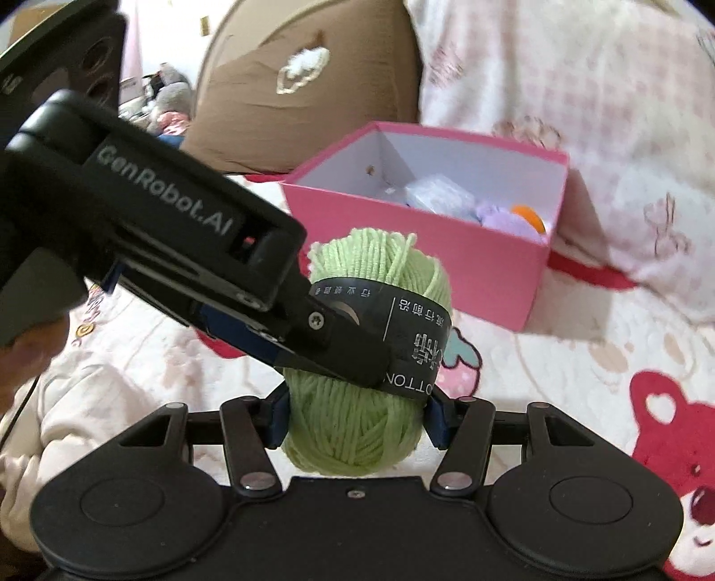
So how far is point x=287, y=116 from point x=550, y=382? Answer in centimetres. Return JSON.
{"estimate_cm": 58.9}
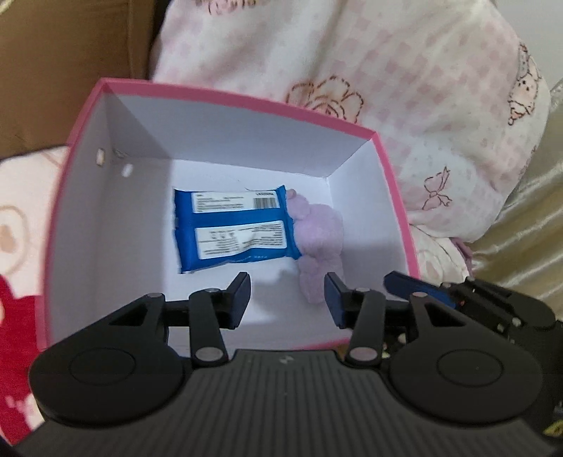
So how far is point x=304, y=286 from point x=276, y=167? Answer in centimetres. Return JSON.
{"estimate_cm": 14.6}
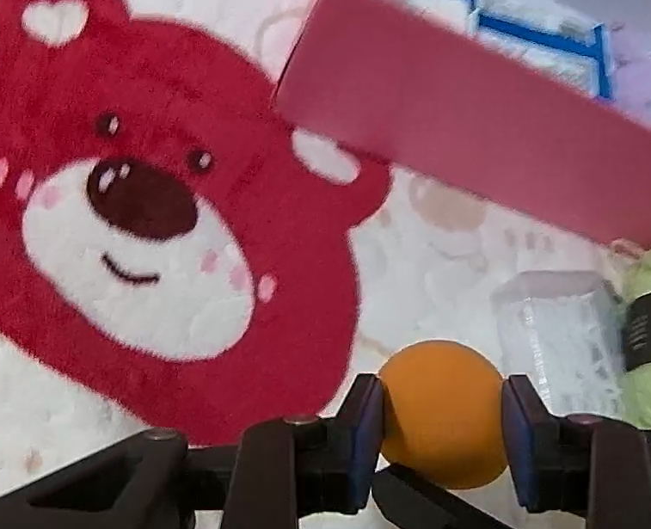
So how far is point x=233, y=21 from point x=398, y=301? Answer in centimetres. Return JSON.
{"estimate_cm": 18.0}
